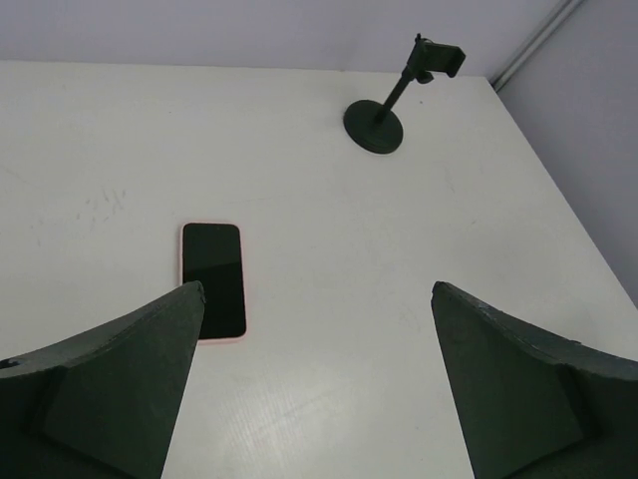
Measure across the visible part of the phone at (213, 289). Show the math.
Actual span ≈ 14.5 cm
Opposite edges: (208, 223), (217, 341)
Span in pixels = sqrt((217 - 208)^2 + (341 - 223)^2) = 118 px
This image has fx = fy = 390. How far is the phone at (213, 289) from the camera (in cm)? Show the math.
Depth = focal length * actual span / span in pixels = 390 * 14.5 / 118 = 47.9 cm
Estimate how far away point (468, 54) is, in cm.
82.5
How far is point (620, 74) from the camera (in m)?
0.732
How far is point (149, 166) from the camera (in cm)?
49.9
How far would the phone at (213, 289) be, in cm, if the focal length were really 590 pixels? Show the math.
Depth = focal length * actual span / span in pixels = 590 * 14.5 / 118 = 72.5 cm
